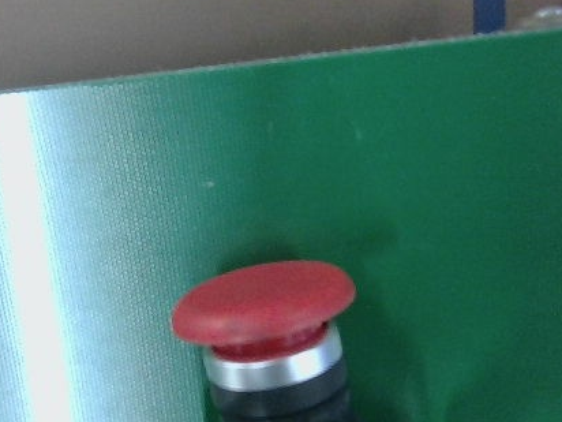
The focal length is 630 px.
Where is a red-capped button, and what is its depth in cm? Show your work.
Position in the image: (253, 312)
Edge pixels: (174, 326), (354, 294)
Apparent span = √((354 − 174)² + (326 − 294)²) = 183 px
True span ≈ 3.8 cm
Depth = focal length × true span ÷ apparent span = 630 × 3.8 ÷ 183 = 13.1 cm
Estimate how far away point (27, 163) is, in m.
0.150
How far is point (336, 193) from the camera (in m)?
0.149
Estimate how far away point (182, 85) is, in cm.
14.5
